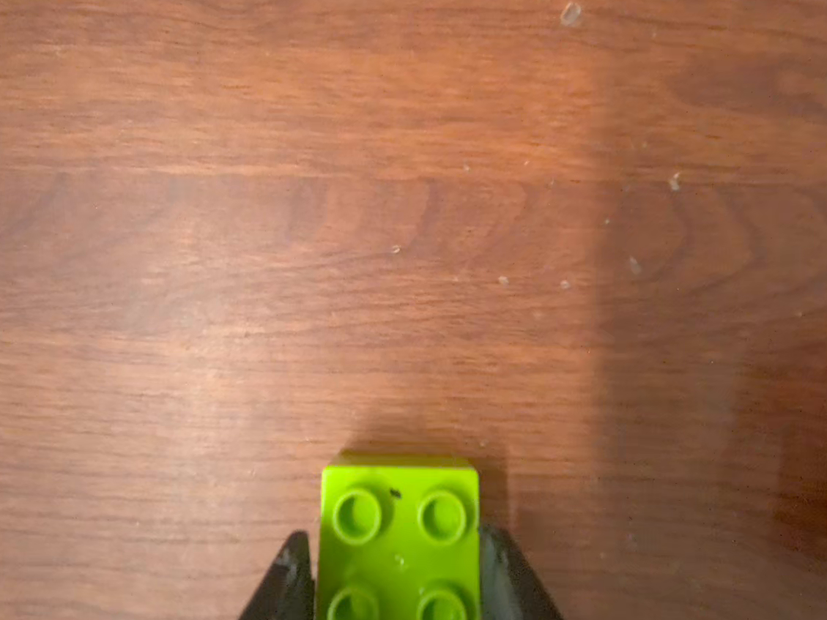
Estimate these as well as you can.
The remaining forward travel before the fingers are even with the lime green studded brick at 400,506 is 0.5 centimetres.
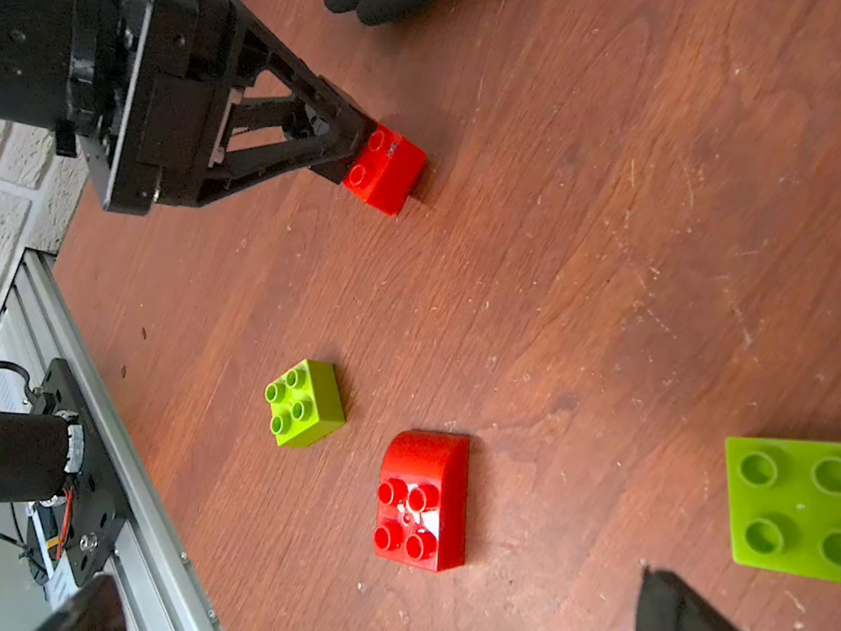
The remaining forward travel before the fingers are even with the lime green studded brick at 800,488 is 4.4 centimetres.
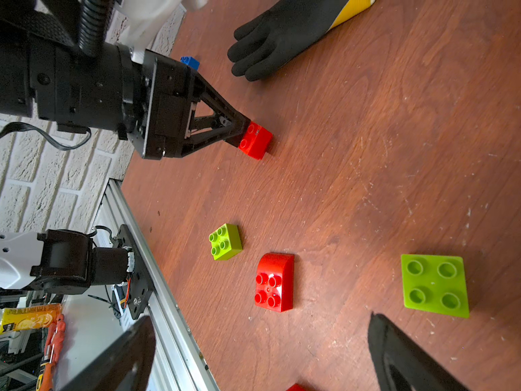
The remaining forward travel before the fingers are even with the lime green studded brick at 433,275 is 4.2 centimetres.
